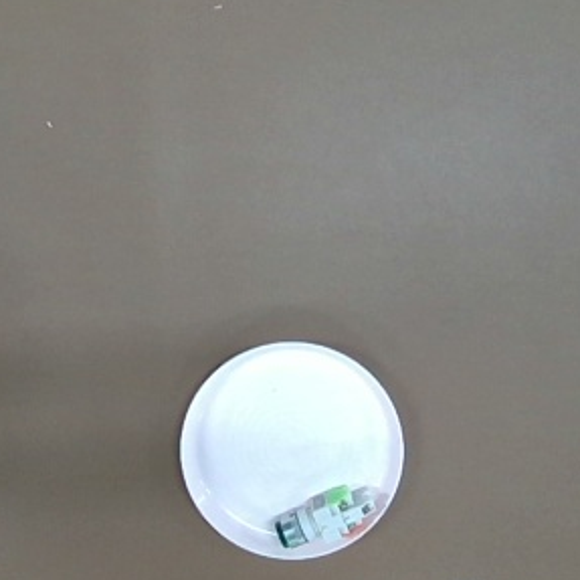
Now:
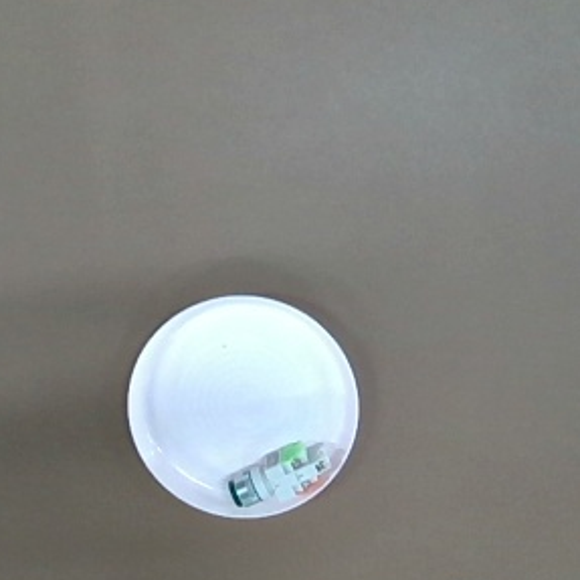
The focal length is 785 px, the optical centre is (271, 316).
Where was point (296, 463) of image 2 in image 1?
[342, 506]
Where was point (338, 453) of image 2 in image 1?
[382, 497]
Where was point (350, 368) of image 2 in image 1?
[396, 414]
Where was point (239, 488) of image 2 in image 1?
[286, 529]
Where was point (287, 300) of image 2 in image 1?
[337, 347]
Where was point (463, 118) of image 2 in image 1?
[508, 179]
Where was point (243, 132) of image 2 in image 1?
[300, 187]
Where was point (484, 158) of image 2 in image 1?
[526, 217]
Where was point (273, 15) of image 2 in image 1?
[332, 80]
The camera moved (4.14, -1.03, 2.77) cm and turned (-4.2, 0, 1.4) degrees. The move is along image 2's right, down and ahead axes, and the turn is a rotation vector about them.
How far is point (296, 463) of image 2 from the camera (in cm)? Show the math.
In image 1: (342, 506)
Lens distortion: small
Corrected for the turn = (342, 506) rotated by (4.2, 0, -1.4) degrees = (345, 444)
Parallax in x = 345 - 296 = 49 px
Pixels from centre = 345 - 271 = 74 px
Depth = (focal length * move right - pixels from centre * move ahead) / parallax = (785 * 4.14 - 74 * 2.77) / 49 = (3249.9 - 204.98) / 49 = 3044.92 / 49 = 62.1 cm
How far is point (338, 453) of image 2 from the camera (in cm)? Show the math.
In image 1: (382, 497)
Lens distortion: small
Corrected for the turn = (382, 497) rotated by (4.2, 0, -1.4) degrees = (384, 435)
Parallax in x = 384 - 338 = 46 px
Pixels from centre = 384 - 271 = 113 px
Depth = (focal length * move right - pixels from centre * move ahead) / parallax = (785 * 4.14 - 113 * 2.77) / 46 = (3249.9 - 313.01) / 46 = 2936.89 / 46 = 63.8 cm
